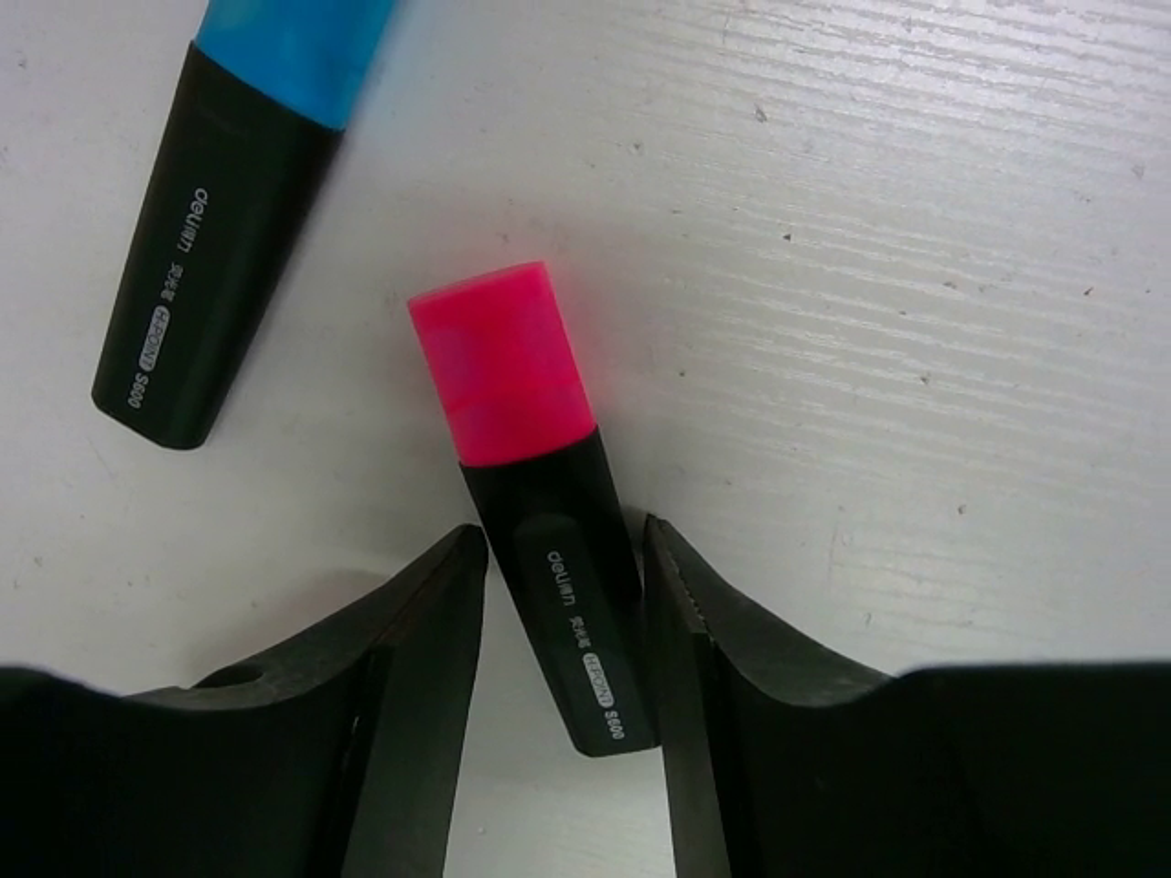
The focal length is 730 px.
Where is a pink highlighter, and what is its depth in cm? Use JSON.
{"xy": [489, 330], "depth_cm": 12.4}
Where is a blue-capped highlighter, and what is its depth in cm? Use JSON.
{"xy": [275, 72], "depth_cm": 11.4}
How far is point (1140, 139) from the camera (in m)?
0.116
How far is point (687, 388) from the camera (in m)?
0.139
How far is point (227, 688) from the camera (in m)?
0.067
